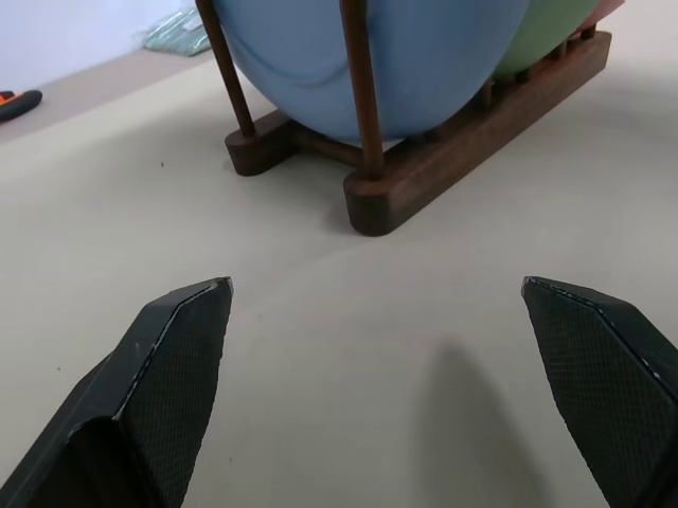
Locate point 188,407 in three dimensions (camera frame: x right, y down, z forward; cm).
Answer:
(-2.7, 2.7, 7.4)

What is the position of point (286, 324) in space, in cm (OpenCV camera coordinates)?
(-1.8, 2.3, 14.0)

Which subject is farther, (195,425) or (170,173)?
(170,173)

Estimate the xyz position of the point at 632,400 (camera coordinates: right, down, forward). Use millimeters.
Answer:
(45, 22, 63)

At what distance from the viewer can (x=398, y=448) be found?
10.1cm

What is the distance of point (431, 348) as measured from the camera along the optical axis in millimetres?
122

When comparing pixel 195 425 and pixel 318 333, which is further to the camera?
pixel 318 333

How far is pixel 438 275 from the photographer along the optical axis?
0.146 m

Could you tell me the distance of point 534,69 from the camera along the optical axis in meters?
0.221

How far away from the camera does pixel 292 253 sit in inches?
6.69

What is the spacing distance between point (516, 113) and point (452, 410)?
156 millimetres

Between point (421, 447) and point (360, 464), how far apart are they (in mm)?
15

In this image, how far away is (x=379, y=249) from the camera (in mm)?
163

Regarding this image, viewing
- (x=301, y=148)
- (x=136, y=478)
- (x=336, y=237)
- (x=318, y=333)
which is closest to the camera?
(x=136, y=478)

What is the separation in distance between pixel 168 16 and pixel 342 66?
544 mm

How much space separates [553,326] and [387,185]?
0.289ft

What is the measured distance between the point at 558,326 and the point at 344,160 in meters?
0.140

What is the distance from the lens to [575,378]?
79mm

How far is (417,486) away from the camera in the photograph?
94 mm

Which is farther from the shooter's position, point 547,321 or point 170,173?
point 170,173

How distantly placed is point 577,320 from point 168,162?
0.245 metres

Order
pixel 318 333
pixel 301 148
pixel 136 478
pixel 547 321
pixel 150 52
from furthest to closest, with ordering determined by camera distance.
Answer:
pixel 150 52 → pixel 301 148 → pixel 318 333 → pixel 547 321 → pixel 136 478

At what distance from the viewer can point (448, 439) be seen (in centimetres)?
10.1
